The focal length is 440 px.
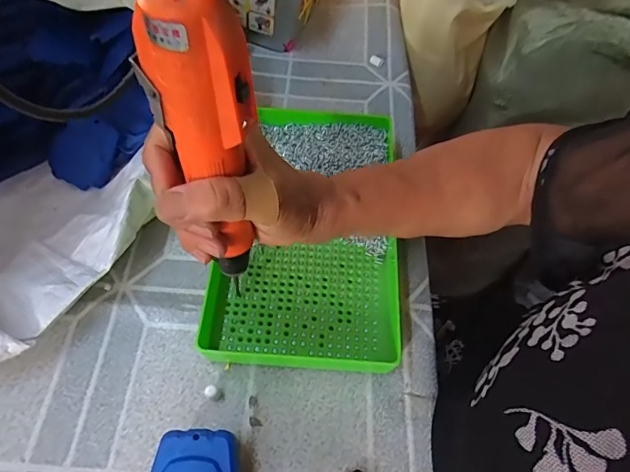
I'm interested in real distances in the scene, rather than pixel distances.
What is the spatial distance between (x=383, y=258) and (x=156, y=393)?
0.207 metres

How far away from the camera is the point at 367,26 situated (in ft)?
1.699

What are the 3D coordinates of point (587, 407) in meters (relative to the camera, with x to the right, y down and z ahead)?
(0.118, 0.075, 0.190)

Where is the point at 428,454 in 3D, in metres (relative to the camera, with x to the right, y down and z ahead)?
(0.080, 0.153, 0.306)

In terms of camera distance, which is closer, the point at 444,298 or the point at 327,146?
the point at 327,146

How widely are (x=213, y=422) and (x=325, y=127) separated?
0.278 meters

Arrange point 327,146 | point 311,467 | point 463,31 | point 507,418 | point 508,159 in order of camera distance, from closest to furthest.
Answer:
point 507,418, point 311,467, point 508,159, point 327,146, point 463,31

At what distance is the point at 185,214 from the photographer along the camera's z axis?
214mm

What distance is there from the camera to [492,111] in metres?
0.548

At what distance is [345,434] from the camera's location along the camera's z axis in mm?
313

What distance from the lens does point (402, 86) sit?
489 millimetres

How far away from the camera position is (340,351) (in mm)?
336

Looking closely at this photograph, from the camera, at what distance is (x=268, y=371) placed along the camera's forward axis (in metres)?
0.334

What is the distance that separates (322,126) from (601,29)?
0.332m

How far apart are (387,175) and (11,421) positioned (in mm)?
311

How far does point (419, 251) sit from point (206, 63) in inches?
10.56

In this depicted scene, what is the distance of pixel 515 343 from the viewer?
0.806 ft

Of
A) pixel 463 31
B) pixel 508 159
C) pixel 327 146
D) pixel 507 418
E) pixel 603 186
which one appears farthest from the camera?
pixel 463 31

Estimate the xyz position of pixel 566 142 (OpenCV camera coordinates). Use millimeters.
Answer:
(172, -64, 299)

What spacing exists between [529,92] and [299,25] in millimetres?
283

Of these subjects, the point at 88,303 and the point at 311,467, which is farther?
the point at 88,303

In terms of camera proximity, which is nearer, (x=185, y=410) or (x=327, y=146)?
(x=185, y=410)

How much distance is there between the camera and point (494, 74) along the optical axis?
20.93 inches
